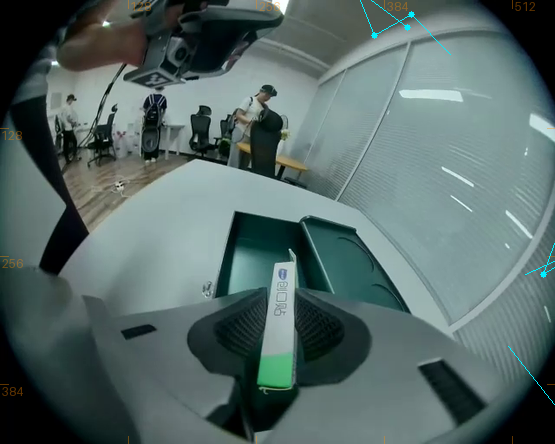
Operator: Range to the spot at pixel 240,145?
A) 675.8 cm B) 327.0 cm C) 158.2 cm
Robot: C)
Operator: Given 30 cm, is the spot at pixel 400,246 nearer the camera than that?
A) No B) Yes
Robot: A)
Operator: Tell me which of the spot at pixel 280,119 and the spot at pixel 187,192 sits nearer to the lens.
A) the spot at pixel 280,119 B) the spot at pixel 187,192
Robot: B)
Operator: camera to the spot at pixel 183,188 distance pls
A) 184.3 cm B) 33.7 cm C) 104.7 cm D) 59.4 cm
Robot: B)
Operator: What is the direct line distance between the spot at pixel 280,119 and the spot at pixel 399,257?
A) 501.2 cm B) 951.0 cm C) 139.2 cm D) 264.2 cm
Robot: C)
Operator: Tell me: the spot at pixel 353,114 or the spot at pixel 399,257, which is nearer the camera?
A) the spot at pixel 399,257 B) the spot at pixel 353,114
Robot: A)
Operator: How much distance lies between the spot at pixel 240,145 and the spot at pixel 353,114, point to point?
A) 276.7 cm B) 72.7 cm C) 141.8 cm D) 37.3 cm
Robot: C)
